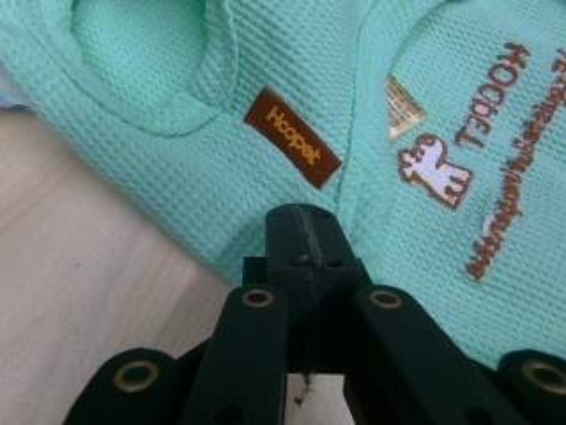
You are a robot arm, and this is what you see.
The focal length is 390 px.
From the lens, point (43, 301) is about 10.2 cm away.
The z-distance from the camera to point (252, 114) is 9.8 cm.
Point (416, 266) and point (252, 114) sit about 5.8 cm from each other.
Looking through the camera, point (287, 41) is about 11.0 cm away.
